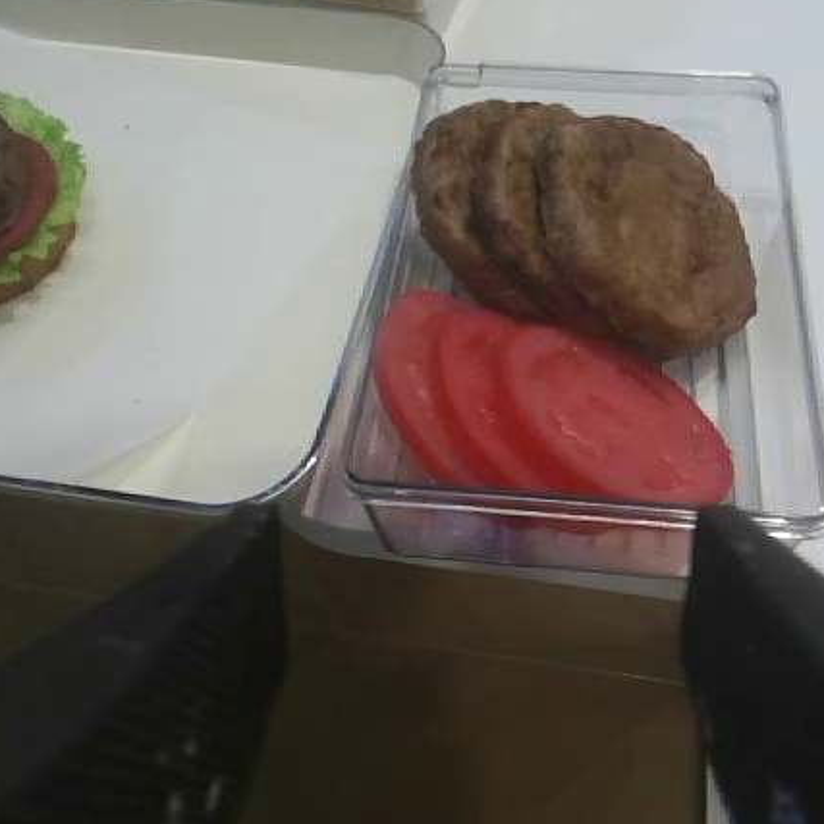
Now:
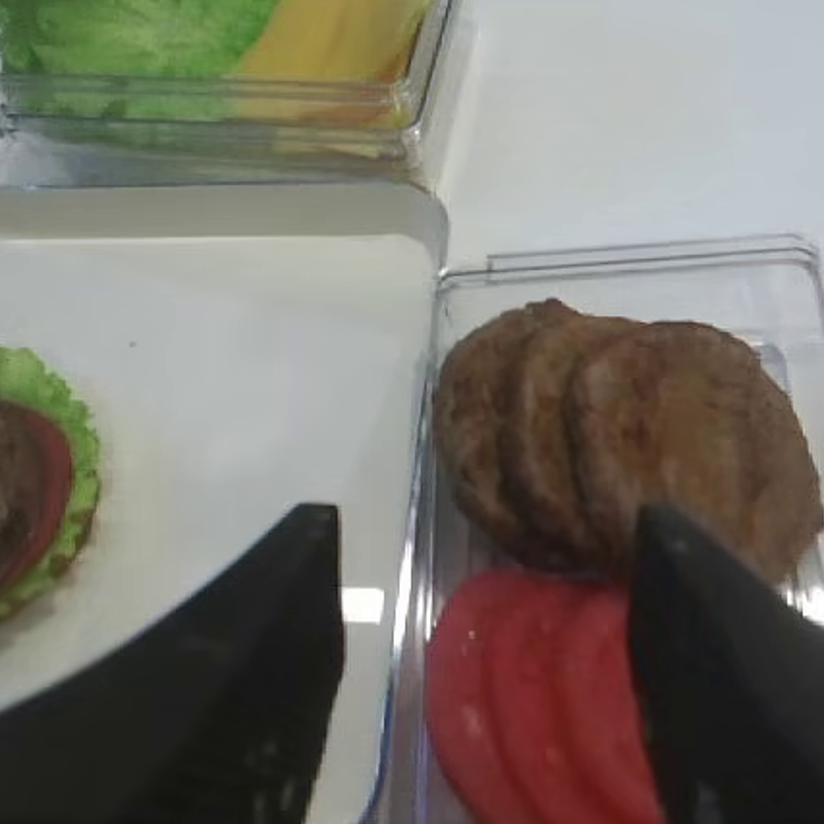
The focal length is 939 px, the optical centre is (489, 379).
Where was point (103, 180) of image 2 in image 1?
out of view
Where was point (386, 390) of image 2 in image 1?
[365, 188]
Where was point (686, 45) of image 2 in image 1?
out of view
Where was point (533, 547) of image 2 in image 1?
[490, 279]
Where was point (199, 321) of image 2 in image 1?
[195, 117]
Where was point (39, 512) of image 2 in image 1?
[21, 206]
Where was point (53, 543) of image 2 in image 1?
[27, 244]
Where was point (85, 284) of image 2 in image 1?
[90, 78]
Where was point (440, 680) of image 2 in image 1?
[392, 345]
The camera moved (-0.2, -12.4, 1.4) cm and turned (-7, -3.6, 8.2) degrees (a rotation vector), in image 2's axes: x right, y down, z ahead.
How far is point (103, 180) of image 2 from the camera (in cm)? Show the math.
Same point in image 1: out of view, so can't triangulate
Depth ≈ 41.9 cm
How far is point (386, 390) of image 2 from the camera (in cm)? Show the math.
Same point in image 1: (365, 188)
Lens distortion: small
Without the rotation = (365, 188) rotated by (7, 3.6, -8.2) degrees = (387, 83)
Disparity in y = 83 − 390 = -307 px
Pixels from centre = 83 − 379 = -296 px
Depth = (focal length × move down − pixels from centre × move ahead) ÷ disparity = (939 × (-12.4) − (-296) × 1.4) ÷ (-307) = (-11643.6 − (-414.4)) ÷ (-307) = -11229.2 ÷ (-307) = 36.6 cm
